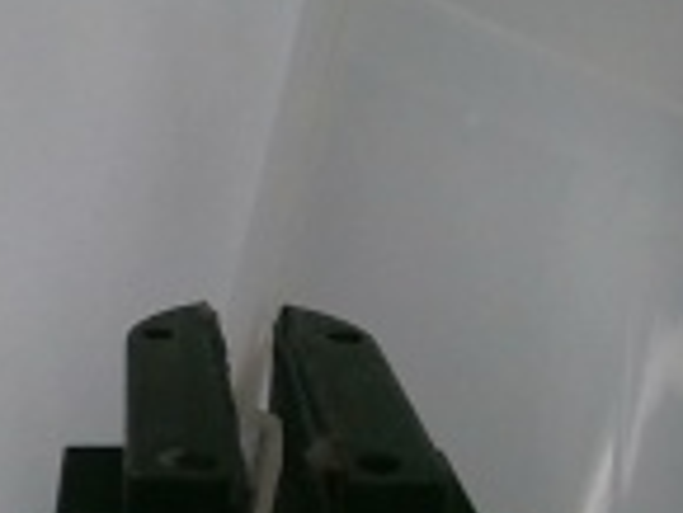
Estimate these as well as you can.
<question>How far is point 506,256 from me, looking through this camera?</question>
<answer>5.0 in</answer>
<question>Is the box at 609,105 less than 10 in out from the lens?</question>
<answer>Yes</answer>
<question>How much is the distance from the box at 609,105 to point 595,190?</question>
<answer>0.6 in</answer>
<question>How far does point 595,190 lie from the point of view of this shot?</question>
<answer>5.4 in</answer>
